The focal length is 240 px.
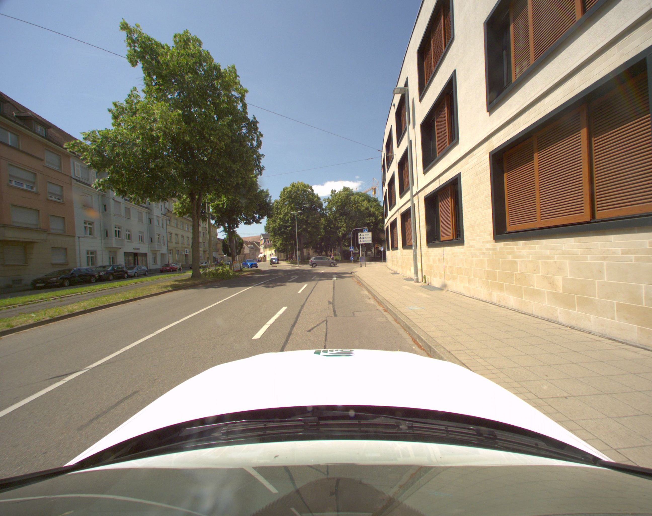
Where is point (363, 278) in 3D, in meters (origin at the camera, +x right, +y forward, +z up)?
(1.90, 14.19, -1.26)

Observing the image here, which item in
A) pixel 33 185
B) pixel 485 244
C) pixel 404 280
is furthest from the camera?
pixel 33 185

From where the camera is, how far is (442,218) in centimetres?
901

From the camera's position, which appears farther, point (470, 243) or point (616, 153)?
point (470, 243)

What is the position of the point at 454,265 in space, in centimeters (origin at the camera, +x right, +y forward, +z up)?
(400, 787, -29)

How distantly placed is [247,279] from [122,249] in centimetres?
2965

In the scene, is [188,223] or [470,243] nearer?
[470,243]

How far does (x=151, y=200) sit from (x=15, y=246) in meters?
12.5

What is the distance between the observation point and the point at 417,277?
36.3 feet

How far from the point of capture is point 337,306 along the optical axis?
716 cm

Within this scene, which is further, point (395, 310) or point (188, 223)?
point (188, 223)

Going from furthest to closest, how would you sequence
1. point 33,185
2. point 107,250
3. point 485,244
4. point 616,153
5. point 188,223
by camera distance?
point 188,223, point 107,250, point 33,185, point 485,244, point 616,153

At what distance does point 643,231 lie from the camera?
301cm

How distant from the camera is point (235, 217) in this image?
2312cm

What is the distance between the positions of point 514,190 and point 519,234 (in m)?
1.13

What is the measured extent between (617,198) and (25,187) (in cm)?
3415

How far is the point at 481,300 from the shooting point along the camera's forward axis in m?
6.28

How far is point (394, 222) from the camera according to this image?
58.7ft

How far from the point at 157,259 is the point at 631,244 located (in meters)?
55.3

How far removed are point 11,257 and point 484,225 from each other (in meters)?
32.9

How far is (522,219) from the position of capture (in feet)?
17.1

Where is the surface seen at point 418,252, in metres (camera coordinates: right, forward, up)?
(4.12, 11.47, 0.17)

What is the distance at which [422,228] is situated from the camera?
10703 millimetres
